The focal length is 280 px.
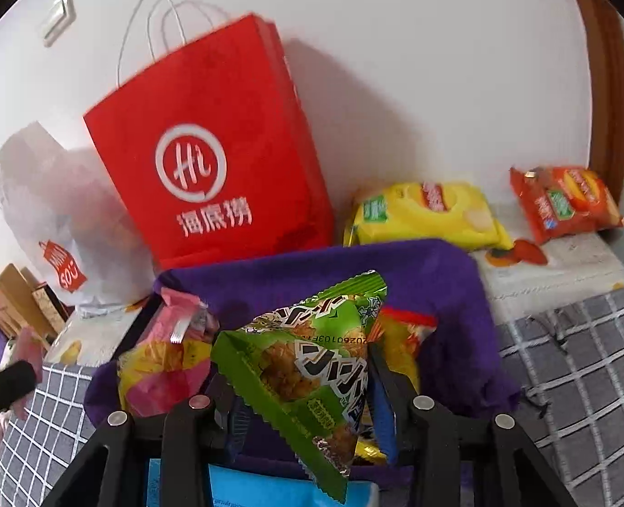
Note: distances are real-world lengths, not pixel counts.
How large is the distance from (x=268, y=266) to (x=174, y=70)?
22.4 centimetres

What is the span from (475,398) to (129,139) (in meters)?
0.37

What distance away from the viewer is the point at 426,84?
0.910ft

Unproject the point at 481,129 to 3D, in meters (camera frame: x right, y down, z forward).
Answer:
(0.222, -0.170, 0.298)

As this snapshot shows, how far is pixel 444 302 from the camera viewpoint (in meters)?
0.21

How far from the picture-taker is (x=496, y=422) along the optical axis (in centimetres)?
5.9

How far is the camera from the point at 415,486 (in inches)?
1.80

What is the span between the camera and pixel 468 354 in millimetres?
155

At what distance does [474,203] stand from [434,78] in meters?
0.16

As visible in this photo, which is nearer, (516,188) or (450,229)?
(450,229)

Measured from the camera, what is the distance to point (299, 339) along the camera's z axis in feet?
0.27

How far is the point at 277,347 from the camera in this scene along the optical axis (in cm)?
7.9

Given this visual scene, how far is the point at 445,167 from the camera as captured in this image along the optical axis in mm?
337

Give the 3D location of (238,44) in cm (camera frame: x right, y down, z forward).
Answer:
(-6.0, -17.4, 17.9)

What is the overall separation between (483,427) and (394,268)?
204 mm

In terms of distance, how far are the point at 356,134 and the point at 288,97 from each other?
0.13 m

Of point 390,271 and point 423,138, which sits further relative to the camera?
point 423,138

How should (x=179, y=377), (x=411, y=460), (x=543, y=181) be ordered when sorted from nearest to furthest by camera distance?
(x=411, y=460), (x=179, y=377), (x=543, y=181)

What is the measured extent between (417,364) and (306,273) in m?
0.15

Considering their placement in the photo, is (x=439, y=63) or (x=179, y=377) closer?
(x=179, y=377)

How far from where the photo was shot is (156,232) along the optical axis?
0.31m

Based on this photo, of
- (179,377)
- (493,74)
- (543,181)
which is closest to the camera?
(179,377)

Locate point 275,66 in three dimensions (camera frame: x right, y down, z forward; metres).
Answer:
(-0.031, -0.161, 0.202)
